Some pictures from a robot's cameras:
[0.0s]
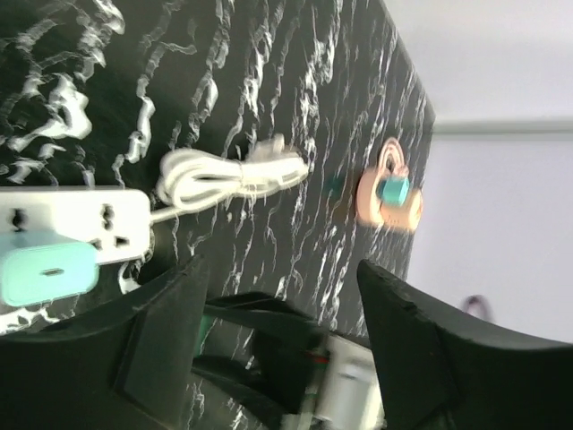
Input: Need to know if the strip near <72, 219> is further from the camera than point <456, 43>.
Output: no
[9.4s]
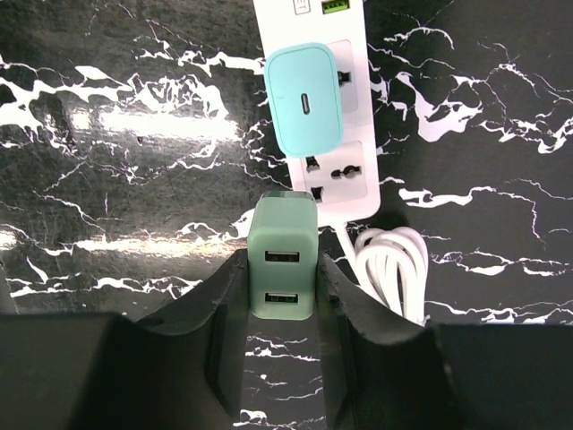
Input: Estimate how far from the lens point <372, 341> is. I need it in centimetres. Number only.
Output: 6.0
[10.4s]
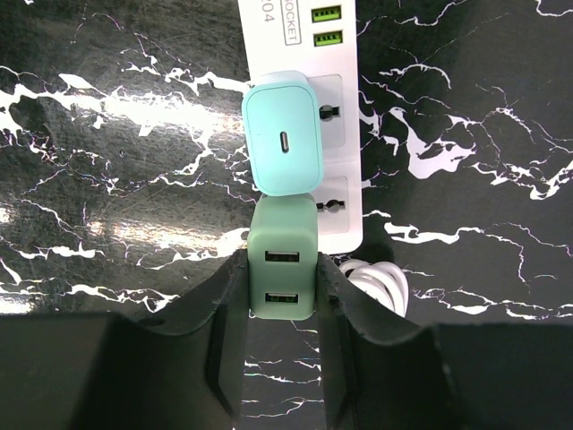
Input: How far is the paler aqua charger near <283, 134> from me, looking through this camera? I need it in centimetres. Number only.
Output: 12.9
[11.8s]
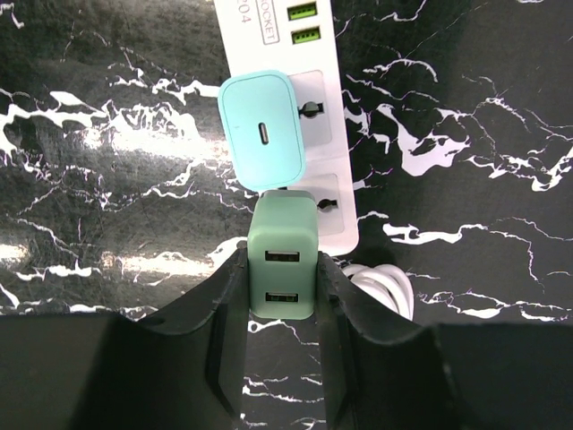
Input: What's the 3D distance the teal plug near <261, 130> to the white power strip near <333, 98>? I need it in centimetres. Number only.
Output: 5.2
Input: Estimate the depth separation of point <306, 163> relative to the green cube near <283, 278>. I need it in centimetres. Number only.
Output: 4.4
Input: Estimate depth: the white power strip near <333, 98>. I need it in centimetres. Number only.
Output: 16.3
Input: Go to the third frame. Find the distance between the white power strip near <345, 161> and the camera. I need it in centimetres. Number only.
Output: 17.7
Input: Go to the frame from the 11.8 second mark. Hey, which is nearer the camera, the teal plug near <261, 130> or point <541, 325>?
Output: point <541, 325>
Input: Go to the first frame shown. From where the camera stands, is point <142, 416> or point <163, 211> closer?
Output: point <142, 416>
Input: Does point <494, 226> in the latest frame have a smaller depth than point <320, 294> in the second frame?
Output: no
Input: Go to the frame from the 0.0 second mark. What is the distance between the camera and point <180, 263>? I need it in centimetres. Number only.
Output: 32.2
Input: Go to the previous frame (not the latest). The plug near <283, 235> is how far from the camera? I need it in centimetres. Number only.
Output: 12.5
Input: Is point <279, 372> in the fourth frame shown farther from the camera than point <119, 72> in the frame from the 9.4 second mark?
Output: yes
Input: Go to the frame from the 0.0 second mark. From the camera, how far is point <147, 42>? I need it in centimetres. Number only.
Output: 26.8
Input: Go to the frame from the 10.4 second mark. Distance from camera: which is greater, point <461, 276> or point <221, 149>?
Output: point <461, 276>
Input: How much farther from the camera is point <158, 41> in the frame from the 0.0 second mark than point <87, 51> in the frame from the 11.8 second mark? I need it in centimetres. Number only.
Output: 9.4
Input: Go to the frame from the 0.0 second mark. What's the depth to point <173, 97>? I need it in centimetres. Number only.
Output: 29.4
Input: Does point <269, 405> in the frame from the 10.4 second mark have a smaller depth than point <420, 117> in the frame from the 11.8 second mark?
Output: no
